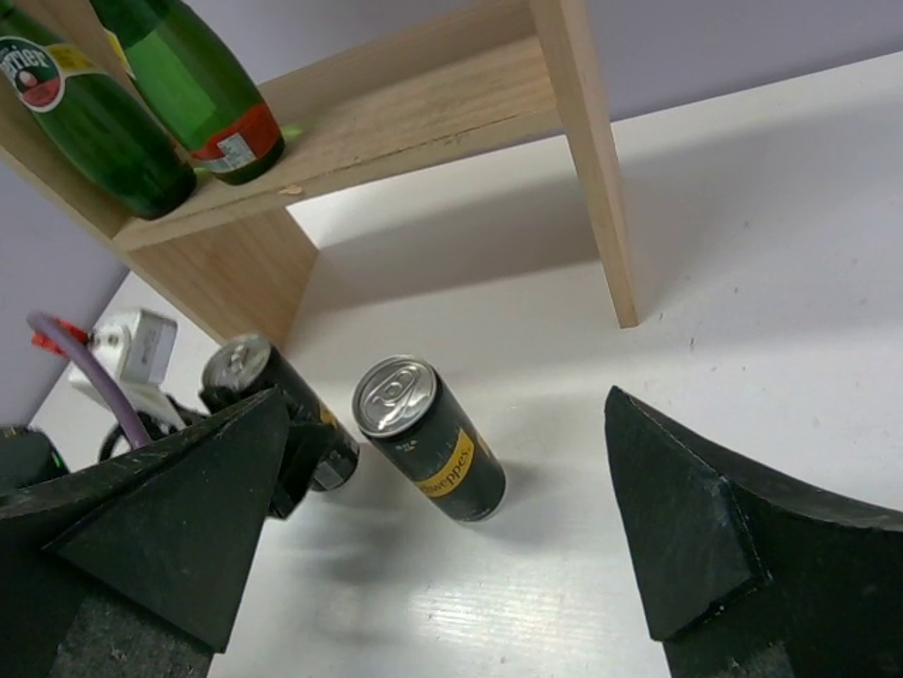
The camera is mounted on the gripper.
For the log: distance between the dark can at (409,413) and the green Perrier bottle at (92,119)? 0.302 m
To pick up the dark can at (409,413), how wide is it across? 0.052 m
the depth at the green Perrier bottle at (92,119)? 0.377 m
